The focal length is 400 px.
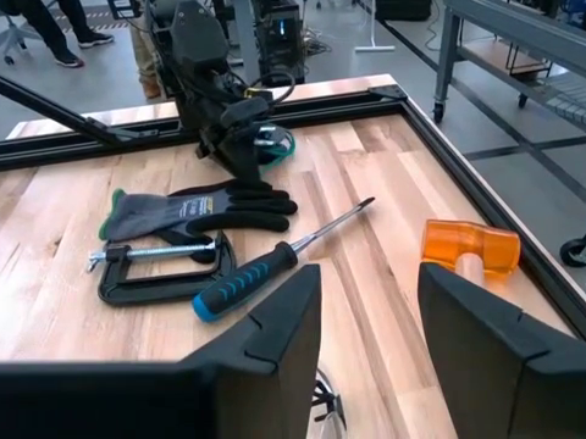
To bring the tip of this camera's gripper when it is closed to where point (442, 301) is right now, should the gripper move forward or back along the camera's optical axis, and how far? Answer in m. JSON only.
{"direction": "back", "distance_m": 0.024}

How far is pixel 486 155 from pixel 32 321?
2032mm

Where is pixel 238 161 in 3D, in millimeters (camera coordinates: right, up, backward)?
(-73, 80, -554)

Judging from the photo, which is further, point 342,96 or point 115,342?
point 342,96

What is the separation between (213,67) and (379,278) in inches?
12.75

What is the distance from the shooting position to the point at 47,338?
1.393 ft

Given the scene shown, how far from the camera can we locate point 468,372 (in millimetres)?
73

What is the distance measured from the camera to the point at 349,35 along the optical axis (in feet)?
12.02

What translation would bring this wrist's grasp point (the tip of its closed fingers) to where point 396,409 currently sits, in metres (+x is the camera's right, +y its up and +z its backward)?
(0.066, -0.142, -0.217)

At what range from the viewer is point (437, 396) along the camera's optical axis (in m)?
0.33

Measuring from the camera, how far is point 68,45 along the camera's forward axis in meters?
3.88

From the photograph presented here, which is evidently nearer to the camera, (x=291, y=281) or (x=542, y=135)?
(x=291, y=281)

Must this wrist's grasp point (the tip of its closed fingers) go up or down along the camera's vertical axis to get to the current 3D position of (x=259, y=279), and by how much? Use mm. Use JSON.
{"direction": "down", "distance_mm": 45}

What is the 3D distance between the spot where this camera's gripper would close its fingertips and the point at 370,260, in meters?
0.36

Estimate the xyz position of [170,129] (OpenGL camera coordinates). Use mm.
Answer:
(-220, 163, -738)

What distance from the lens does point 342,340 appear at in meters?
0.38

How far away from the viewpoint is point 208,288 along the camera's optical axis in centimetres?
40.5

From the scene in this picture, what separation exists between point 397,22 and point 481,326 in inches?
173.86

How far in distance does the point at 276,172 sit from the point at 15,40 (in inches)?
173.81

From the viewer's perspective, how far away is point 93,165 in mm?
683

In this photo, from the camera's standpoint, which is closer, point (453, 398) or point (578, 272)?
point (453, 398)

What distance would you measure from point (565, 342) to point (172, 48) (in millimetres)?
515

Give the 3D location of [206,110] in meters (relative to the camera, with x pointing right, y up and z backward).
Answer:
(-0.111, 0.144, -0.530)

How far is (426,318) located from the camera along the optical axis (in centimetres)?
9.4

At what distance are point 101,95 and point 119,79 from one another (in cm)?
31.4

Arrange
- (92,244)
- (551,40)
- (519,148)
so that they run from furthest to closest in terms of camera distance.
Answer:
(519,148) → (551,40) → (92,244)

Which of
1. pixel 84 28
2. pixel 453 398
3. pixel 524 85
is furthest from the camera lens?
pixel 84 28
